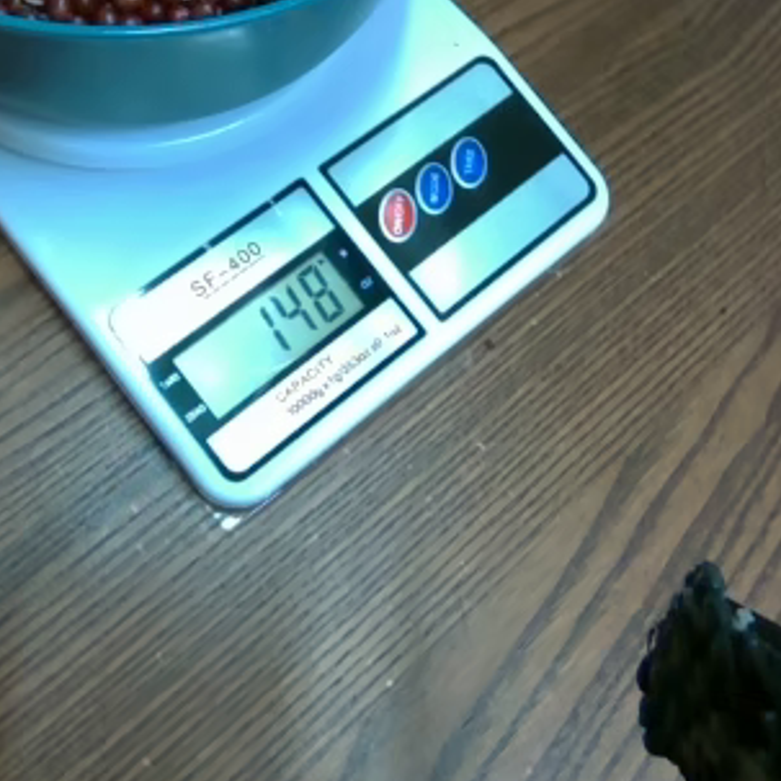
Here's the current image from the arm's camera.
Looking at this photo directly, which side of the picture is the bowl seen at (83, 76) on, left or right? Left
For someone facing the camera, would it be right to tell them the display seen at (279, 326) is on their left compared to the round blue MODE button seen at (467, 150)? No
In image coordinates where x increases rightward, what sign, negative or positive, does the horizontal displacement from the round blue MODE button seen at (467, 150) to the display have? Negative
